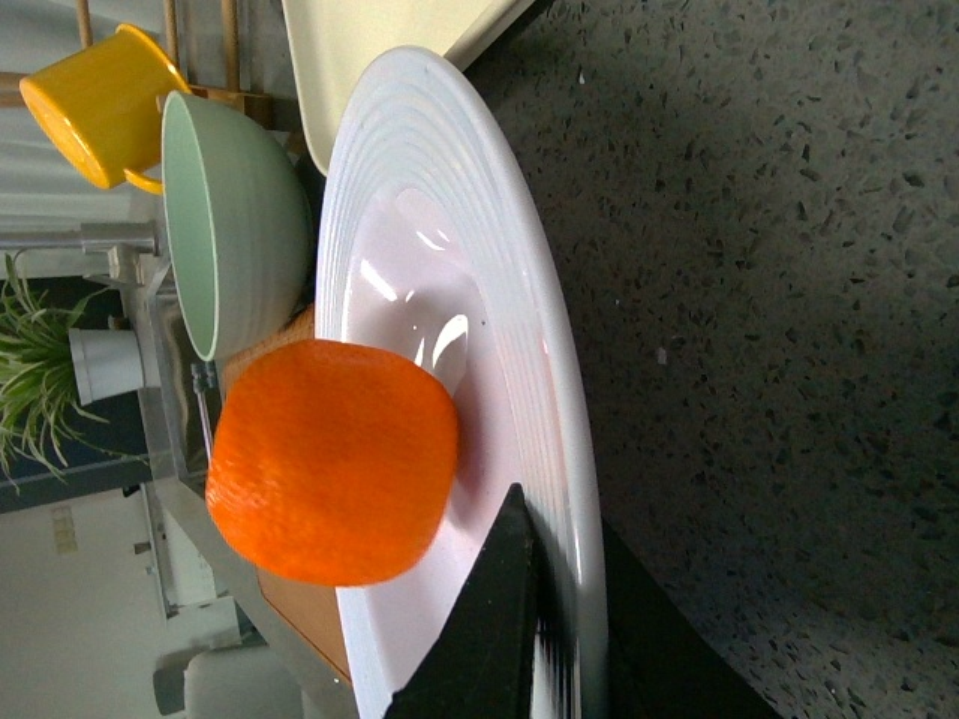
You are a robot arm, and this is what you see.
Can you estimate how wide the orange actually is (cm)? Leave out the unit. 6.0
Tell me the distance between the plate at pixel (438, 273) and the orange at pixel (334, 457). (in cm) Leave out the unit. 6.2
